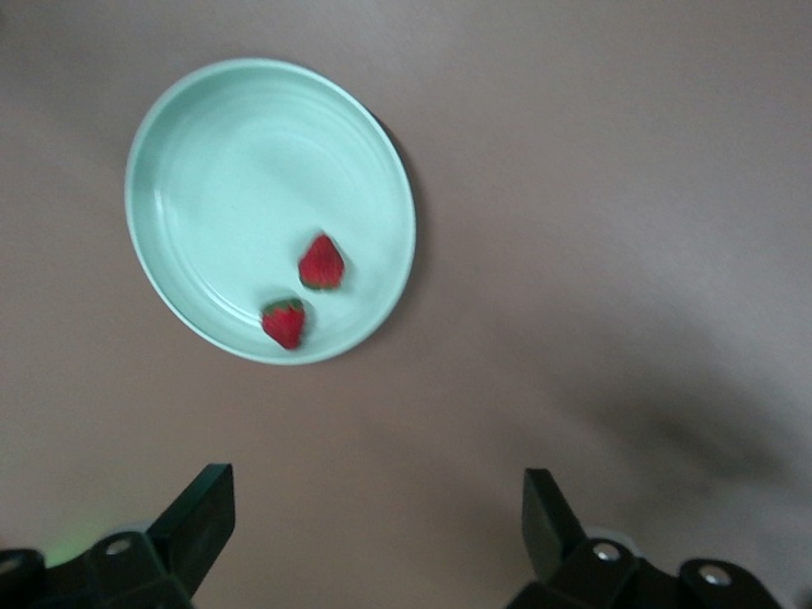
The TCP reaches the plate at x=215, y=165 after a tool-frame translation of 12.5 cm to the left, 14.6 cm up and 18.8 cm forward.
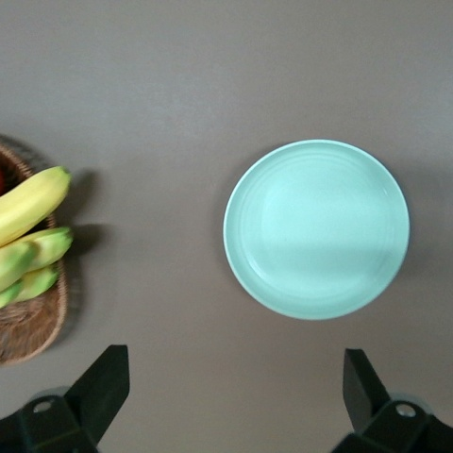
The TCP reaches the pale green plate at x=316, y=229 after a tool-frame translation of 7.4 cm to the right, 4.1 cm up and 25.6 cm forward.
